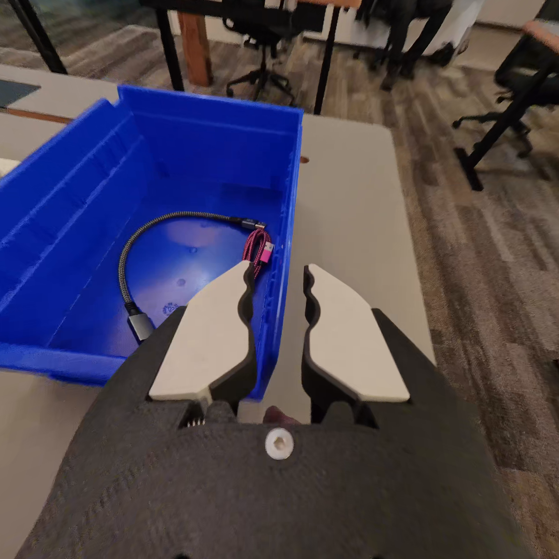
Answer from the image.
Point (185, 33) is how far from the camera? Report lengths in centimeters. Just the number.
202.0
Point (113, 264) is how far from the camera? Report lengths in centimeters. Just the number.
25.2
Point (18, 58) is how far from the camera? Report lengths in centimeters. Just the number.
228.8
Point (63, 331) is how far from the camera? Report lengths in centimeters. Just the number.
21.2
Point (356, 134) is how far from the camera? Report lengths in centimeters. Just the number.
45.6
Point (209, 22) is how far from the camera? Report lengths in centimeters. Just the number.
294.8
